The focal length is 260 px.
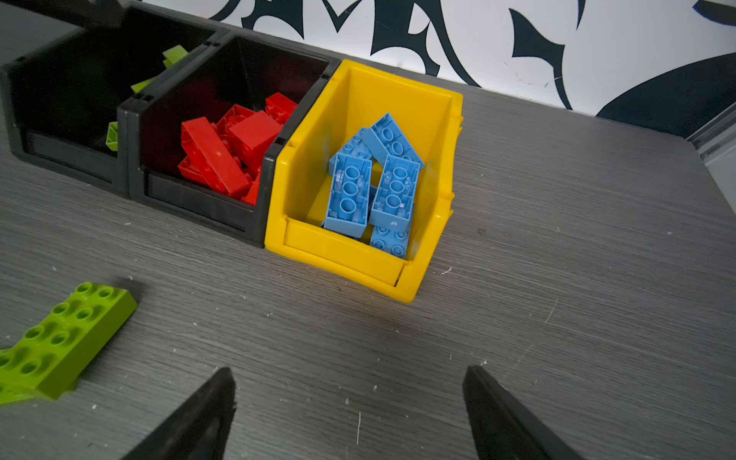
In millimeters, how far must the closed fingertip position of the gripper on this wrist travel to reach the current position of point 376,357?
110

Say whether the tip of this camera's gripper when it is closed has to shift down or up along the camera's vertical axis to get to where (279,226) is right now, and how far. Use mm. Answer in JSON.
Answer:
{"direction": "up", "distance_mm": 55}

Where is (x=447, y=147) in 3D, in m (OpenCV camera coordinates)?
(0.075, -0.063, 0.204)

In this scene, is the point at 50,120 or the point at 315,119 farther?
the point at 50,120

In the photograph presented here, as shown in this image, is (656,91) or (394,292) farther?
(656,91)

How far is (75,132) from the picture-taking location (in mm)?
256

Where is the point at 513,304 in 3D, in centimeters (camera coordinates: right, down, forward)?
(14.2, 6.0, 22.6)

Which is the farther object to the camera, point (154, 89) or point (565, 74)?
point (565, 74)

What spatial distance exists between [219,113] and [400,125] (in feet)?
0.619

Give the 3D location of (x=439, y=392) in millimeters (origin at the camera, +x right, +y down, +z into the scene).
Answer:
(63, 109, 187)

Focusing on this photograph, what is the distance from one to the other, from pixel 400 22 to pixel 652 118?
42.2 centimetres

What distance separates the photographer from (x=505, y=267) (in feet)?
0.802

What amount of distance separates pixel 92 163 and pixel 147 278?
10.3 centimetres

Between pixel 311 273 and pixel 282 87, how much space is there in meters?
0.199

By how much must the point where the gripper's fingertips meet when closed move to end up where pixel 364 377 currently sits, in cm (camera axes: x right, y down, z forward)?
(1.0, 4.9, 9.4)

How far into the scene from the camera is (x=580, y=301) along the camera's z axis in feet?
0.766

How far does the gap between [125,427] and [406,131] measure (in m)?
0.313

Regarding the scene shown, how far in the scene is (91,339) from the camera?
0.545ft

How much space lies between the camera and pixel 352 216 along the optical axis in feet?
0.661

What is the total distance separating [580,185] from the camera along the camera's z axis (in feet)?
1.026

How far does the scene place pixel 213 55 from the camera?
0.788 feet

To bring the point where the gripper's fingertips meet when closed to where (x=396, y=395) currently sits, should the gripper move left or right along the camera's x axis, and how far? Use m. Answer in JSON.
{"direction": "right", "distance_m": 0.033}

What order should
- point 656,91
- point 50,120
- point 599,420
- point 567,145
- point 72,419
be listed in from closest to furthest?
point 72,419
point 599,420
point 50,120
point 567,145
point 656,91

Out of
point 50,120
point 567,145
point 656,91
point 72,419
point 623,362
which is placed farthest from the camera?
point 656,91

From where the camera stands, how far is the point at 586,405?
0.191 meters

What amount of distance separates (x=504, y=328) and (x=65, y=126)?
1.443 ft

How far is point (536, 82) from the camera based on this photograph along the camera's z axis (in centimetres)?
41.4
